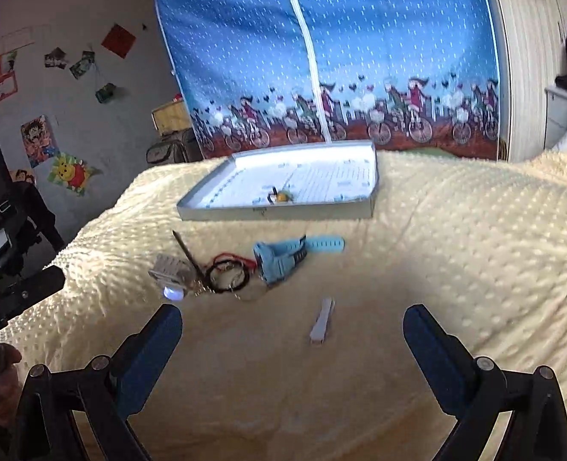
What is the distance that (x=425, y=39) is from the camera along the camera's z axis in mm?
665

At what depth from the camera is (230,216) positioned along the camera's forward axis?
42.5 centimetres

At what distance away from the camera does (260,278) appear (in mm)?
314

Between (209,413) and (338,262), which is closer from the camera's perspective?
(209,413)

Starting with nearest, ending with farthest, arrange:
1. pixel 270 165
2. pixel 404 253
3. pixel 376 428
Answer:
1. pixel 376 428
2. pixel 404 253
3. pixel 270 165

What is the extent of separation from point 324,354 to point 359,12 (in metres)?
1.077

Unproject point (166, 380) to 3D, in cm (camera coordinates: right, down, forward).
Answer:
(-10.4, 13.3, 18.8)

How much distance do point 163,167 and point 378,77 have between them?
84.2 centimetres

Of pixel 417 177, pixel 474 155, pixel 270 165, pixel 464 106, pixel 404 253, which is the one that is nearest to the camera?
pixel 404 253

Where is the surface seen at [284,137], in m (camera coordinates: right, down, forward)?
(0.004, -0.430, 1.164)

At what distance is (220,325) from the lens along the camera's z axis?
0.249 metres

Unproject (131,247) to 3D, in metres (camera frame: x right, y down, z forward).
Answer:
(-0.266, 0.029, 0.404)

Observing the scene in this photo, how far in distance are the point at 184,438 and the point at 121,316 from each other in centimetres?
18.4

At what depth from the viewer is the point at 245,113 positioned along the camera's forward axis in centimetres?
115.8

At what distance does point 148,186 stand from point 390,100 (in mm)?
912

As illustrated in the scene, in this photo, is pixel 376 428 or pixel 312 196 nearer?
pixel 376 428

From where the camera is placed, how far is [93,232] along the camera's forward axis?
0.577 metres

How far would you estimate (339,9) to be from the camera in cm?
71.8

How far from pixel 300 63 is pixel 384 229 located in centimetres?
90.5

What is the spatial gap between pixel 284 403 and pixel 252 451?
0.046m

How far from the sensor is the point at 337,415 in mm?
149

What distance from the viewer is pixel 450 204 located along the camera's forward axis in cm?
31.3

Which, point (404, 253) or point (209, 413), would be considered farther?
point (404, 253)
